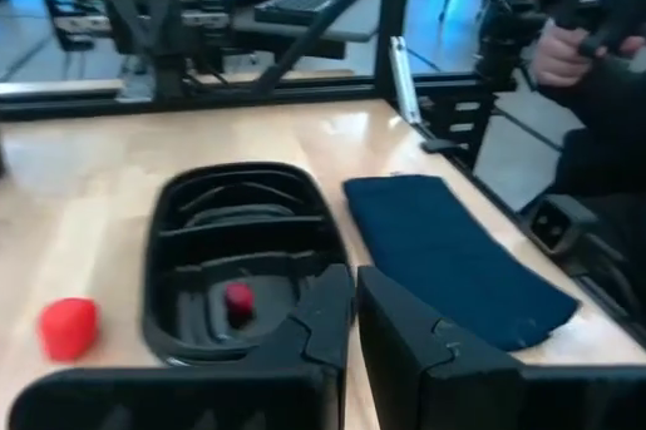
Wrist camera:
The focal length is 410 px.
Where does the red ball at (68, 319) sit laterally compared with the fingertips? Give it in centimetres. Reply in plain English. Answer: The side-to-side move that centers the gripper on the red ball at (68, 319) is 18.6 centimetres left.
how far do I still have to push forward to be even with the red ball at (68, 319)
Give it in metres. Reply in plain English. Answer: Looking down the gripper's axis, the fingertips are behind the red ball at (68, 319) by 0.143 metres.
